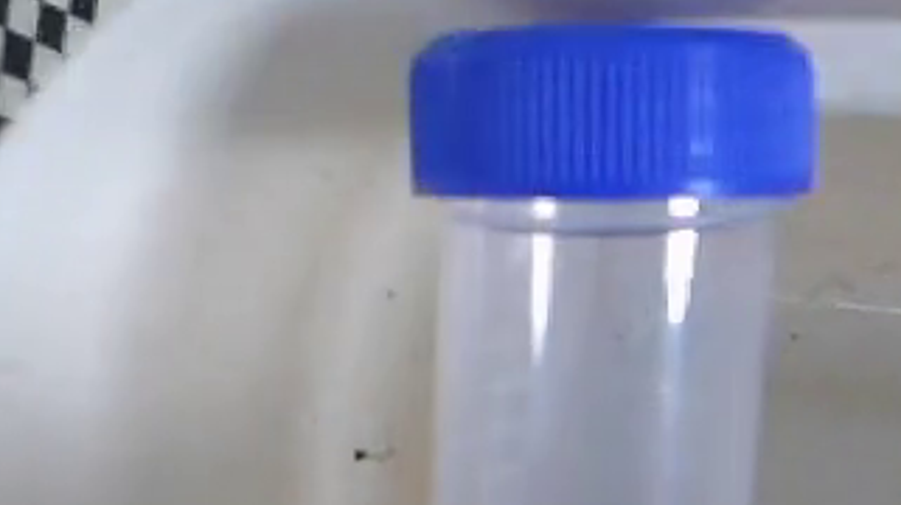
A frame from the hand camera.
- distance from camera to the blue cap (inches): 4
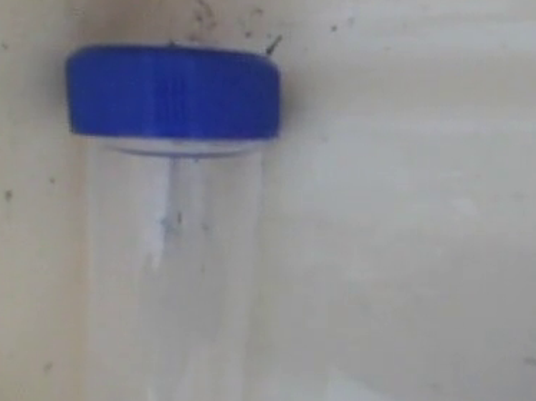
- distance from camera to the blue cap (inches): 4
